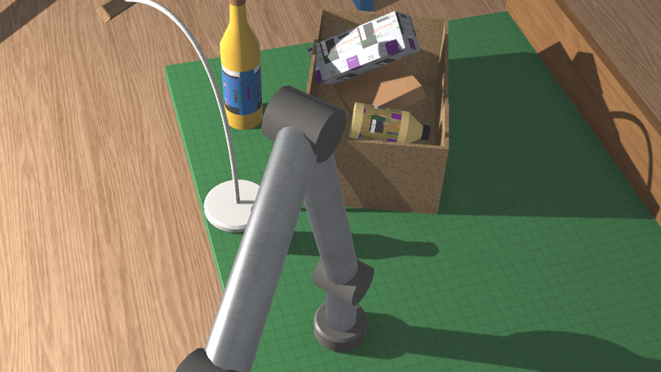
what is distance between the box @ (365, 48) and the bottle @ (386, 125)
Give it in m.
0.17m
Checking: how far is the bottle @ (386, 125) from my camera right now? Give it in m.
1.61m
So how far away from us is the box @ (365, 48) in this picture? Give it in m.
1.68m
farther from camera: the spot at pixel (34, 274) or the spot at pixel (412, 71)?
The spot at pixel (34, 274)
Guess how far the spot at pixel (345, 109) is from the lens. Give it in m.
1.86m
